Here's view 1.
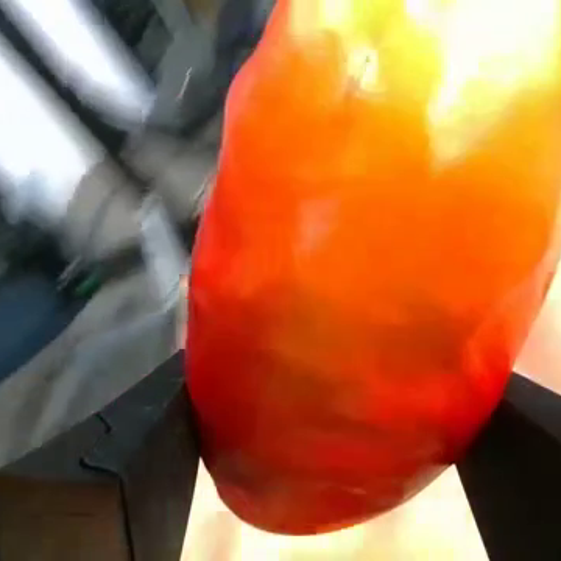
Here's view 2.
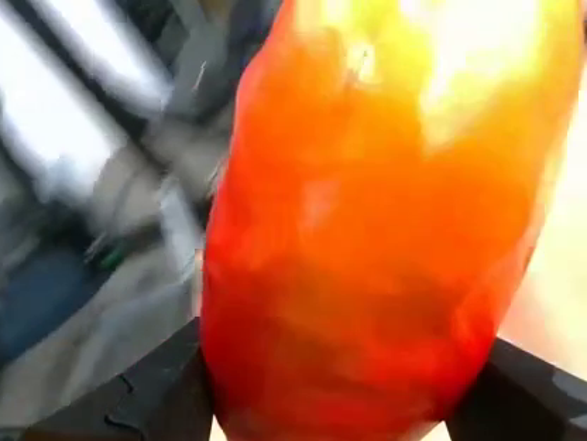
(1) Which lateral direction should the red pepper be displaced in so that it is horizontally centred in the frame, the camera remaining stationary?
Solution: left
